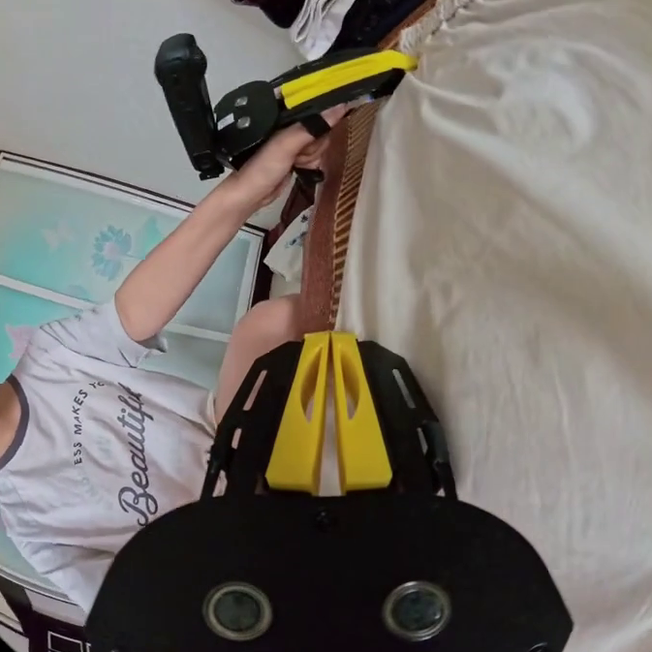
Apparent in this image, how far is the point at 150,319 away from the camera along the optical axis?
0.290m

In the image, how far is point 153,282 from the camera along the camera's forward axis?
269mm

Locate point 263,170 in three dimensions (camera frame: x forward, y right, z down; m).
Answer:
(0.198, -0.051, -0.125)

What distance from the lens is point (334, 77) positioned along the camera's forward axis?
15.2cm

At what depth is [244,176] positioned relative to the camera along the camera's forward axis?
0.203m

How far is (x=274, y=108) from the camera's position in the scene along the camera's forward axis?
161 millimetres

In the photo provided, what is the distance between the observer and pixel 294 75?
0.158 m

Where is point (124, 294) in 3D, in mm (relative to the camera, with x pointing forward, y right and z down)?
(276, -242, -32)

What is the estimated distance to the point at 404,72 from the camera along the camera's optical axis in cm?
14.8

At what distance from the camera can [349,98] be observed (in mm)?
156

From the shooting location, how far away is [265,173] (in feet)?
0.656
